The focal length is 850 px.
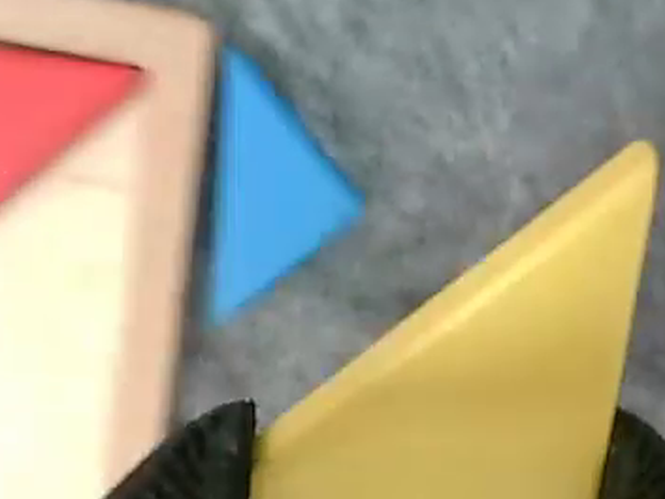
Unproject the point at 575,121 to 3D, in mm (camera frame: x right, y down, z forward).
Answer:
(44, -23, 155)

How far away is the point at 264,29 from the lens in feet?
0.499

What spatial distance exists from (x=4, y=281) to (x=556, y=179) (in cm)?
10.2

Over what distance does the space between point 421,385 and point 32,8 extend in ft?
0.288

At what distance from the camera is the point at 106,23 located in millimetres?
144

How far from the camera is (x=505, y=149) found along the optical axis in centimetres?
15.6

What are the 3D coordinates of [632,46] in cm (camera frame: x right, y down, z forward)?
(5.4, -3.7, 15.3)

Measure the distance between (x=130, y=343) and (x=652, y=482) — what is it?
9.0cm

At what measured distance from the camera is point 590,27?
15.2cm

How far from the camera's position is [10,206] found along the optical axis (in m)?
0.155

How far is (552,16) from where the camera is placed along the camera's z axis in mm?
152

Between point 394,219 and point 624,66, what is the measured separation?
5.0 cm

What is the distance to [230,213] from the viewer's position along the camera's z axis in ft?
0.486

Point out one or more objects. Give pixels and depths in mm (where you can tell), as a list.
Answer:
- square wooden tray [174,217]: 149 mm
- blue triangle [268,196]: 148 mm
- yellow triangle [490,407]

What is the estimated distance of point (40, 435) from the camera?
0.162m
